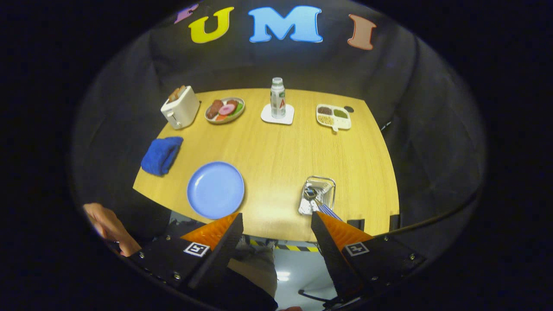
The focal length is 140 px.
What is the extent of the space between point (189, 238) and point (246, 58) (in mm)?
833

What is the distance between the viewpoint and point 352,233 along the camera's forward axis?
8.7cm

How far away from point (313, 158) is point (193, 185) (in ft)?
1.375

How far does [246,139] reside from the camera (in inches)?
20.64

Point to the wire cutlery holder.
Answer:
(321, 195)

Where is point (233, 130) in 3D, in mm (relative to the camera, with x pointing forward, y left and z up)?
(557, 194, 146)

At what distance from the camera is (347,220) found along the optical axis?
350mm

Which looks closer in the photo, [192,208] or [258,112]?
[192,208]

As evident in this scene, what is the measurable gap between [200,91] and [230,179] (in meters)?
0.841

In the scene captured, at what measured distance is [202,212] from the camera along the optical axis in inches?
14.12

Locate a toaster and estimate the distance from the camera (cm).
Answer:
(180, 108), 48.1 cm

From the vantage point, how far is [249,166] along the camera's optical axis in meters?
0.458

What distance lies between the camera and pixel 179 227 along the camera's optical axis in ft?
2.054

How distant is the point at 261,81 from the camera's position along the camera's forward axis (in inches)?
27.12

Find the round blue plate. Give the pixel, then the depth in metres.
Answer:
[215, 190], 0.407 metres

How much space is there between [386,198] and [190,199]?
2.143 feet

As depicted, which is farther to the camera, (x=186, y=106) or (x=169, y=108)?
(x=186, y=106)

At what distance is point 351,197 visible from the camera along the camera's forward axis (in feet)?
1.269

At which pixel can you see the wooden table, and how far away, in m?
(277,151), 0.486 m

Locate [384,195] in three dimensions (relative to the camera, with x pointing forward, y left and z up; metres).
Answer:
(0.378, -0.361, -0.134)

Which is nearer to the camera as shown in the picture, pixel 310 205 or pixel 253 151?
pixel 310 205
